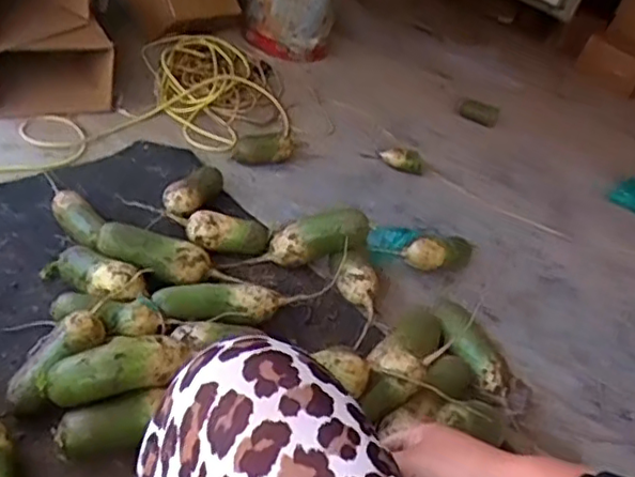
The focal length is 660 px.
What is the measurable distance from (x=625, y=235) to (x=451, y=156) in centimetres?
38.5

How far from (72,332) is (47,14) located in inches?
28.66

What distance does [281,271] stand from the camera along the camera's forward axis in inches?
44.14

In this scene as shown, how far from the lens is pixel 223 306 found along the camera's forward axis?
0.968 metres

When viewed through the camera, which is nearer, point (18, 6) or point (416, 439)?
point (416, 439)

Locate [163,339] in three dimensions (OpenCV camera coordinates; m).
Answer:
(-0.193, 0.126, 0.831)

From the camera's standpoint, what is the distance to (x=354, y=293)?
107.7cm

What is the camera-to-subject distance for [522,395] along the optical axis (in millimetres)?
1027

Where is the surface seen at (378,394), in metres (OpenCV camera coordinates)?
(0.082, 0.208, 0.889)

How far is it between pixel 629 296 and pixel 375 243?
495 mm

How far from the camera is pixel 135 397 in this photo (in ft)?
2.649

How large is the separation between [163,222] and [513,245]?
2.204ft

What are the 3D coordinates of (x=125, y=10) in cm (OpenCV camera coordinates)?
(-46.0, -54.7, 159.2)

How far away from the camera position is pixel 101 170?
119.7 cm

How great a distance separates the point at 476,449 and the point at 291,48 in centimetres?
134.7

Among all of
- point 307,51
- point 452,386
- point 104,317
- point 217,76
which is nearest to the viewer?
point 104,317

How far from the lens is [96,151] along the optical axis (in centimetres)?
127.1

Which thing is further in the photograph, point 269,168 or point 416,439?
point 269,168

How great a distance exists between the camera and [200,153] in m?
1.286

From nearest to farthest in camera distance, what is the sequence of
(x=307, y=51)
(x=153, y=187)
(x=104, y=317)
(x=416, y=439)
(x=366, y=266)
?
(x=416, y=439), (x=104, y=317), (x=366, y=266), (x=153, y=187), (x=307, y=51)

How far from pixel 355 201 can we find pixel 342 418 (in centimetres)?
95.7

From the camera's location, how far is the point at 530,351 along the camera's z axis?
111.8 cm

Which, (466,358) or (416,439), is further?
(466,358)
